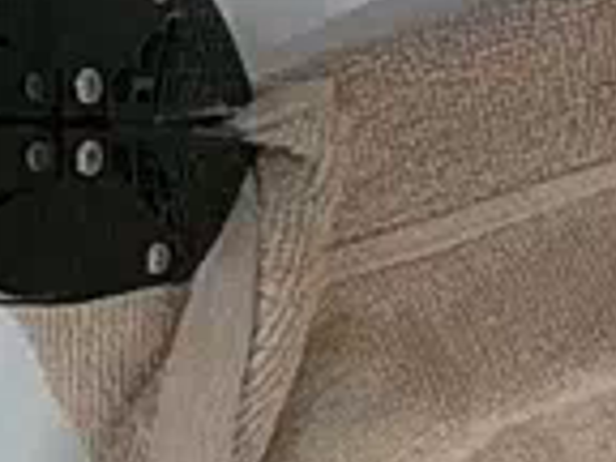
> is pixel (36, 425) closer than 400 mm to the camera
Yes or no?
yes
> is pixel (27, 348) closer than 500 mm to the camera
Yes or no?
yes
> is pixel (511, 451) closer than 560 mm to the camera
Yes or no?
yes
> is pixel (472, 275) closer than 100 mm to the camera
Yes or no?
no
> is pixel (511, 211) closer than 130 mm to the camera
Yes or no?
no
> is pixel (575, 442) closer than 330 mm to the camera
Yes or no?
yes
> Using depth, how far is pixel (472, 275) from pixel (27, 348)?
110 mm
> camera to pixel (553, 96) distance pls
209 mm
